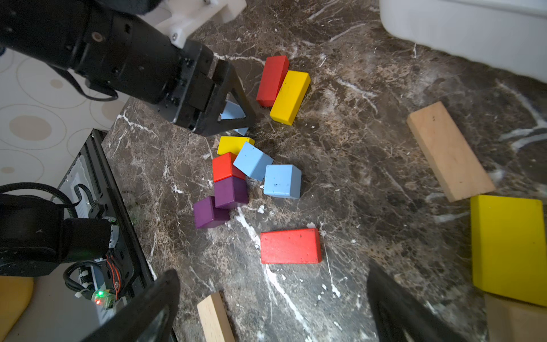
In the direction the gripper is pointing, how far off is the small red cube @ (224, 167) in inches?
5.7
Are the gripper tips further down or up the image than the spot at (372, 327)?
up
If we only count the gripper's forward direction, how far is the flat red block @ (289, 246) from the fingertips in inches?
3.0
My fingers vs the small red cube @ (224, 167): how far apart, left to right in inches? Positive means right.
-2.3
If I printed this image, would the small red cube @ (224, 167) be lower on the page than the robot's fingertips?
no
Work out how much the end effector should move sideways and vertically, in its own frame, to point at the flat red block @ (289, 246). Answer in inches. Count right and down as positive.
+0.6, +2.4
